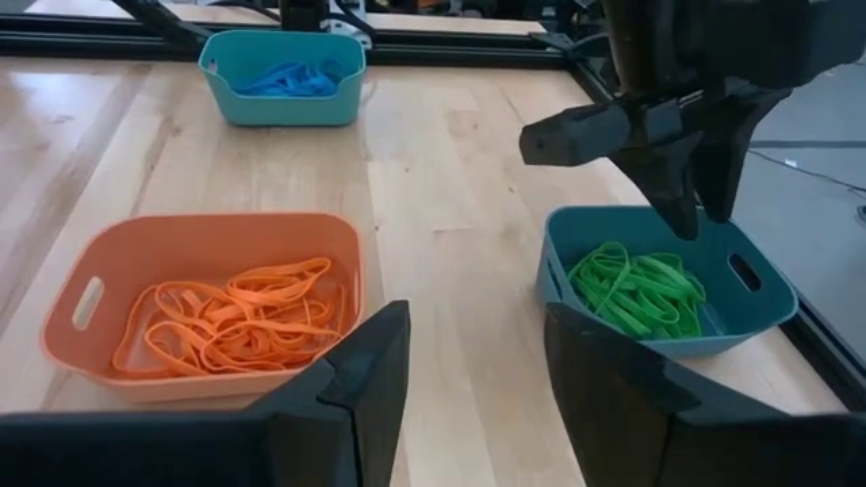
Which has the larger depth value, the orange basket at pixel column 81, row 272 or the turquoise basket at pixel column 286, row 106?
The turquoise basket.
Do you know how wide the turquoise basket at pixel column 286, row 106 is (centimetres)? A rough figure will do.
14 cm.
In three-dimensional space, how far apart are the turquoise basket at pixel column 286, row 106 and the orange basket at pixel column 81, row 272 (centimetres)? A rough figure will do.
25 cm.
